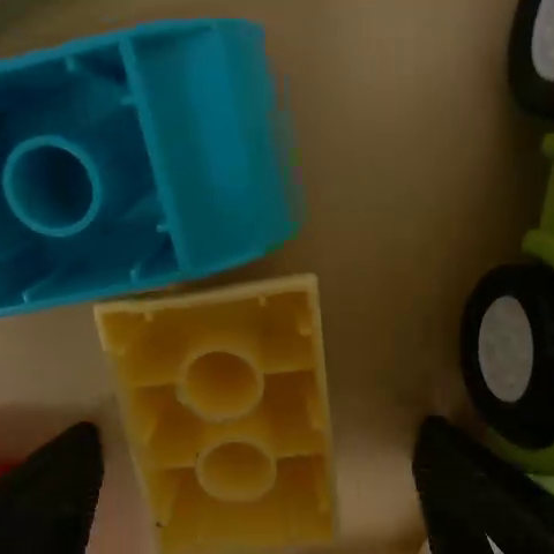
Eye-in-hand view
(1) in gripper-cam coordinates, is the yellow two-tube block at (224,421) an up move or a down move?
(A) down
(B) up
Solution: (B)
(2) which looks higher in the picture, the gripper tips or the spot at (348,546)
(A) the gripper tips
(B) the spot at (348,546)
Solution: (A)
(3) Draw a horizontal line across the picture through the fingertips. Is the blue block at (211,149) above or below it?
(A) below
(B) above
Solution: (B)
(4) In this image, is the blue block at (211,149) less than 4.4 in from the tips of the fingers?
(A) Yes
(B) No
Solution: (A)
